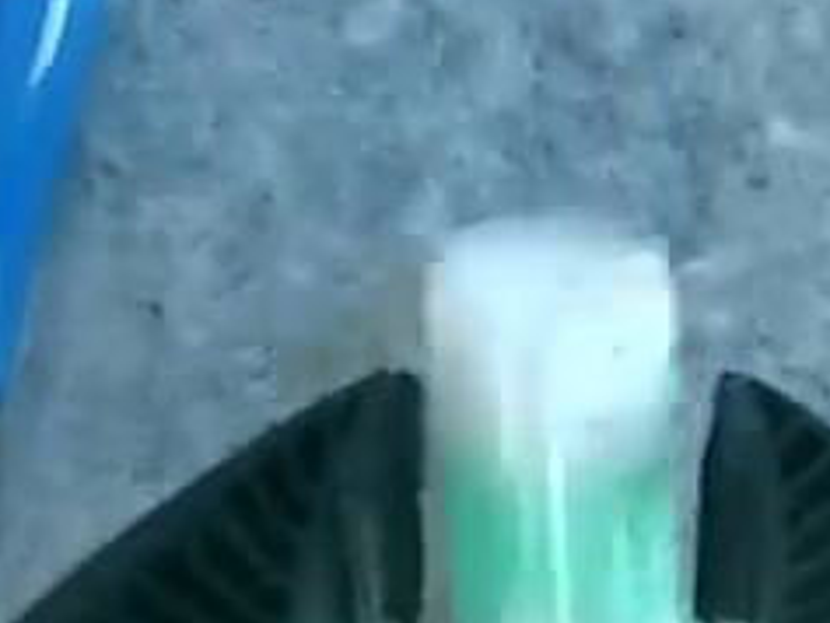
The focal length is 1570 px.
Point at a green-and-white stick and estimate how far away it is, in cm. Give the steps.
Location: (558, 614)
Endpoints: (451, 596), (682, 586)
Span in pixels = sqrt((682 - 451)**2 + (596 - 586)**2) = 231 px
True span ~ 1.9 cm
Distance from the camera = focal length * true span / span in pixels = 1570 * 1.9 / 231 = 12.9 cm
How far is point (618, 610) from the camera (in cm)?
12.4
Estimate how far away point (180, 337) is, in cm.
14.3
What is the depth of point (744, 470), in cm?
11.5
